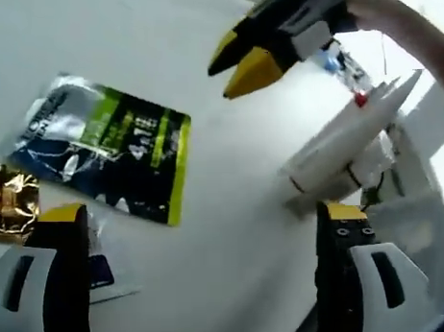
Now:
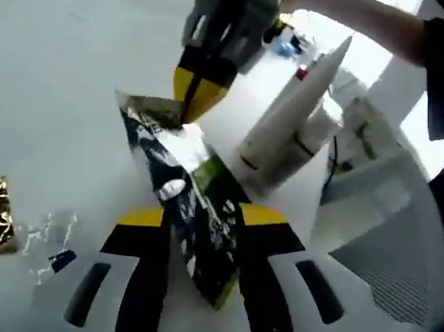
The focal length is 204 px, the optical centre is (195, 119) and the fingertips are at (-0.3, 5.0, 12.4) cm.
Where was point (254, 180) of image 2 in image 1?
[297, 203]
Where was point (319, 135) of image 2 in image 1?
[371, 168]
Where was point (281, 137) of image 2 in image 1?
[334, 165]
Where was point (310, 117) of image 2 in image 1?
[367, 149]
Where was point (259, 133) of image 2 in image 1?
[312, 157]
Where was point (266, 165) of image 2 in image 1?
[313, 190]
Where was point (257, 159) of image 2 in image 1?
[306, 183]
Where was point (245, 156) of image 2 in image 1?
[295, 179]
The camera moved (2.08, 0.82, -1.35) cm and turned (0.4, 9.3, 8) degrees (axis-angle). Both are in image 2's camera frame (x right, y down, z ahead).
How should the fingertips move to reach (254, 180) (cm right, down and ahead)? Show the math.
Same point in image 1: (297, 203)
Lens distortion: too large to triangulate
Estimated depth ~ 20.6 cm
Right of the camera ~ 6.3 cm
Down from the camera ~ 6.6 cm
From the fingertips = (right, down, depth) - fingertips = (6.3, 6.6, 20.6) - (-0.3, 5.0, 12.4) = (6.6, 1.6, 8.2) cm
Between the fingers? no
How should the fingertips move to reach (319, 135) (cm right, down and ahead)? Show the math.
Same point in image 1: (371, 168)
Lens distortion: too large to triangulate
Estimated depth ~ 15.5 cm
Right of the camera ~ 10.9 cm
Down from the camera ~ 1.5 cm
From the fingertips = (right, down, depth) - fingertips = (10.9, 1.5, 15.5) - (-0.3, 5.0, 12.4) = (11.2, -3.5, 3.1) cm
Between the fingers? no
